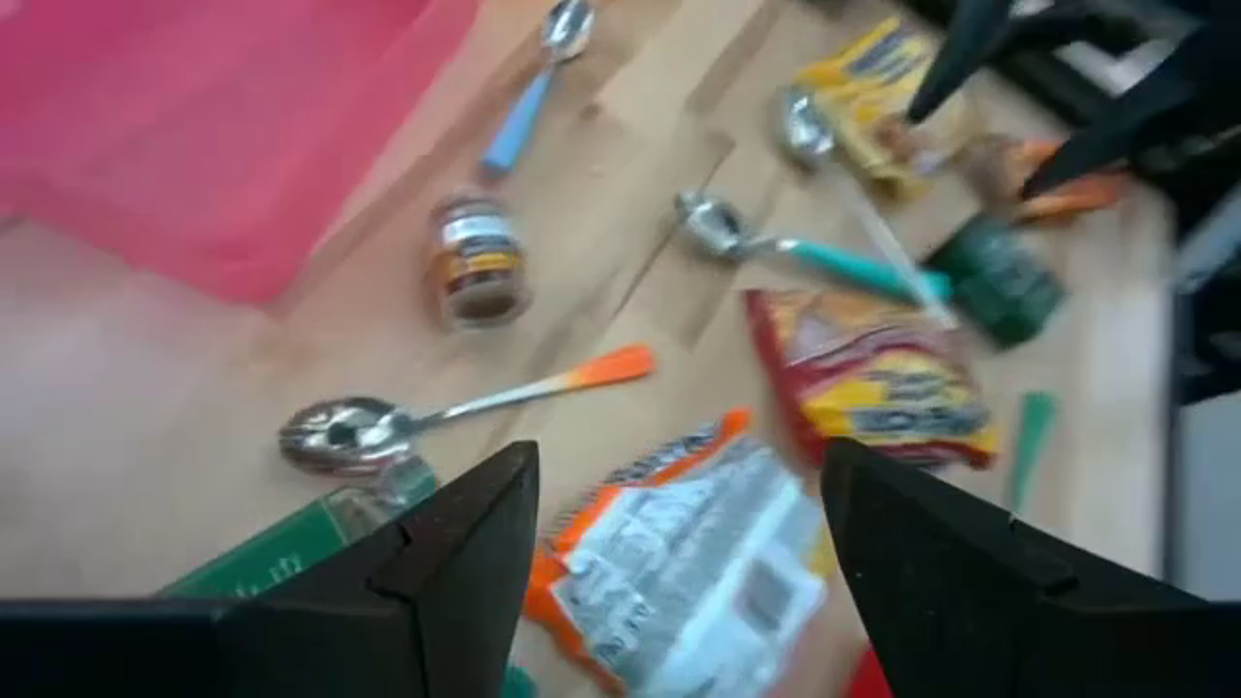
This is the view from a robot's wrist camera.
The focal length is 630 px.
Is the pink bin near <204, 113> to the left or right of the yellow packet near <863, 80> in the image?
Left

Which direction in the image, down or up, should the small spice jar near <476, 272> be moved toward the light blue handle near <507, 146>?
Up

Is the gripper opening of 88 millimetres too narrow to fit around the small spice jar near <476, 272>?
No

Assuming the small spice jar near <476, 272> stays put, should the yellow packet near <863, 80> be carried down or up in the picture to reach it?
Down

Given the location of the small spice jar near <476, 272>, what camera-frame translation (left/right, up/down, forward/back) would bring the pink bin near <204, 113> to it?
139 millimetres to the right / 81 millimetres down / 30 millimetres back

